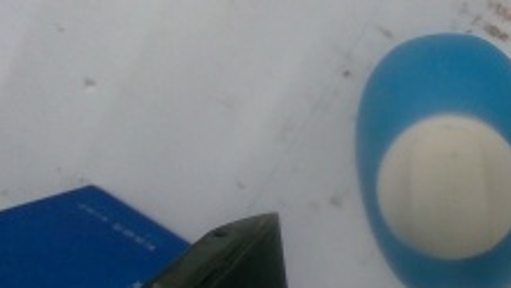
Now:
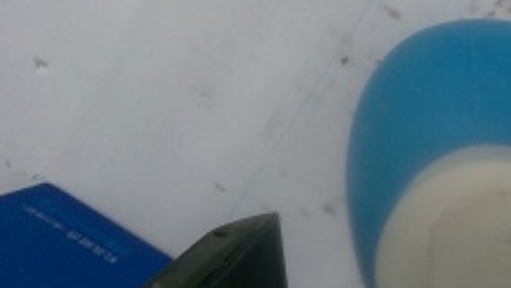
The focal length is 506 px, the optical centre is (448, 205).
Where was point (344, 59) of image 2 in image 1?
[346, 72]
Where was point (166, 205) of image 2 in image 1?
[194, 202]
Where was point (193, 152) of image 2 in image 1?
[218, 155]
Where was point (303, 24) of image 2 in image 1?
[311, 44]
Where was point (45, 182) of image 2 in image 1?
[90, 184]
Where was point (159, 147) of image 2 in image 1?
[188, 151]
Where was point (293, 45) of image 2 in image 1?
[303, 62]
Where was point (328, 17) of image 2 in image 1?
[332, 38]
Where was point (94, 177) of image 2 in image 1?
[132, 179]
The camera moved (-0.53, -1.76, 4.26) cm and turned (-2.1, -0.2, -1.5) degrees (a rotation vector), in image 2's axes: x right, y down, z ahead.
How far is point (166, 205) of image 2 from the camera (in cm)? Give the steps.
Same point in image 1: (194, 202)
Lens distortion: small
Corrected for the turn = (194, 202) rotated by (2.1, 0.2, 1.5) degrees = (196, 177)
Shift in x = 196 - 166 = 30 px
Pixels from centre = 196 - 448 = -252 px
Depth = (focal length * move right - pixels from centre * move ahead) / shift = (506 * (-0.53) - (-252) * 4.26) / 30 = (-268.18 - (-1073.52)) / 30 = 805.34 / 30 = 26.8 cm
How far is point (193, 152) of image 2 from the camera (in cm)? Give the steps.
Same point in image 1: (218, 155)
Lens distortion: small
Corrected for the turn = (218, 155) rotated by (2.1, 0.2, 1.5) degrees = (221, 130)
Shift in x = 221 - 193 = 28 px
Pixels from centre = 221 - 448 = -227 px
Depth = (focal length * move right - pixels from centre * move ahead) / shift = (506 * (-0.53) - (-227) * 4.26) / 28 = (-268.18 - (-967.02)) / 28 = 698.84 / 28 = 25.0 cm
